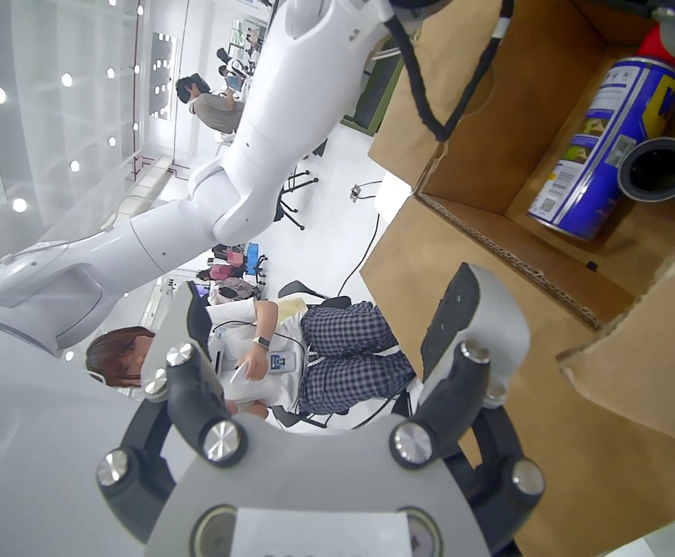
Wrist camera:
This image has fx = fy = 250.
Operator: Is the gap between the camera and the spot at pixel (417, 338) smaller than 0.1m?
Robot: no
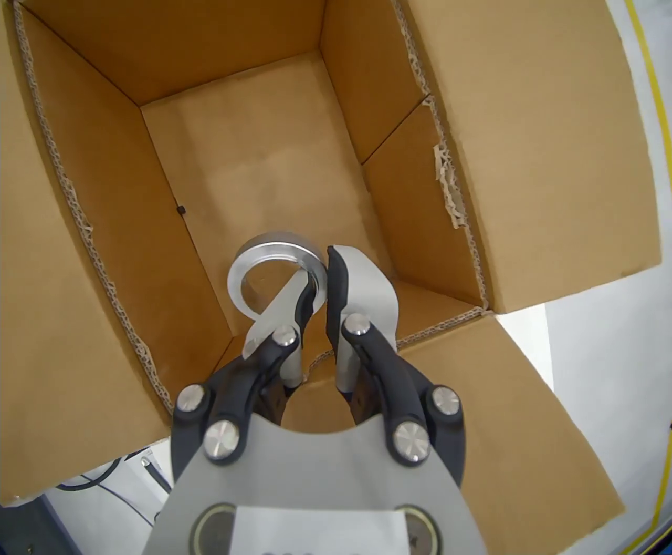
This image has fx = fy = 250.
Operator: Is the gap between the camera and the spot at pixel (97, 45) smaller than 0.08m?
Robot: no
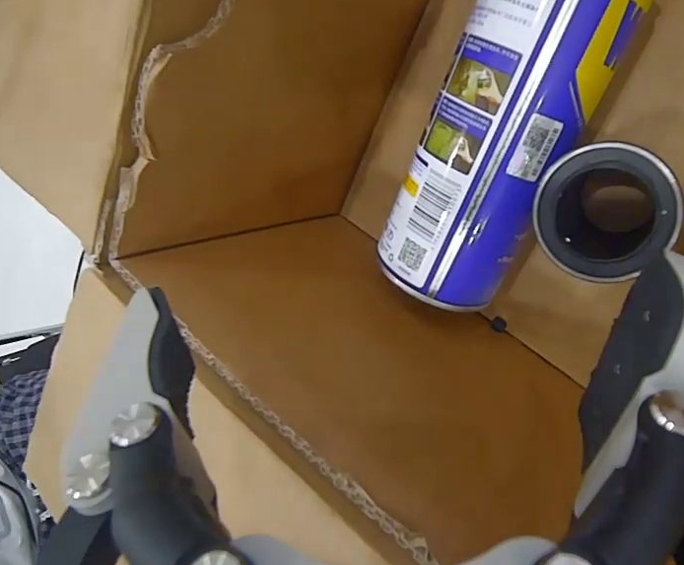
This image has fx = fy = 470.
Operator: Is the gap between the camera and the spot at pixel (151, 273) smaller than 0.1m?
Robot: no
